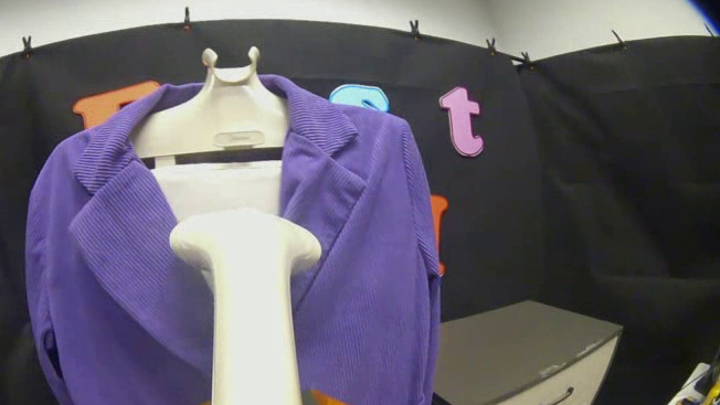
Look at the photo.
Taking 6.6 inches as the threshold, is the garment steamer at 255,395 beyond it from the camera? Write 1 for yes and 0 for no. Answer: 0
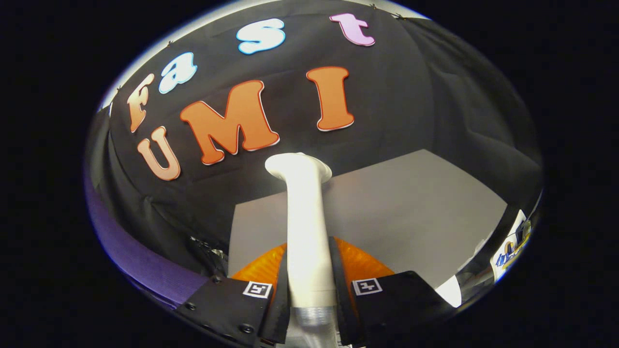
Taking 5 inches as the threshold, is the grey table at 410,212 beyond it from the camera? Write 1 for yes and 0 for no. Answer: 1
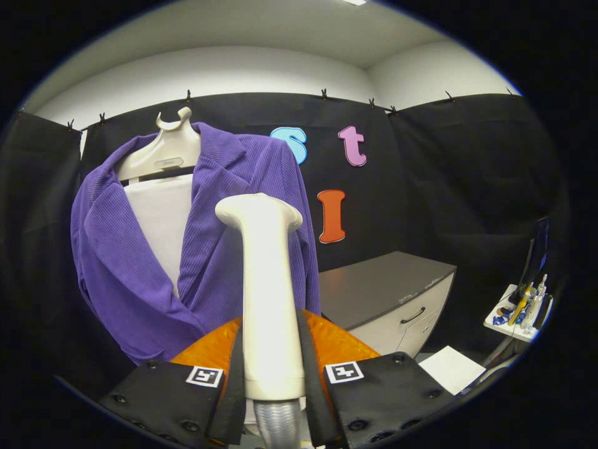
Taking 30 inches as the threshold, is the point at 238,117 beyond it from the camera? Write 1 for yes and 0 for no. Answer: 1
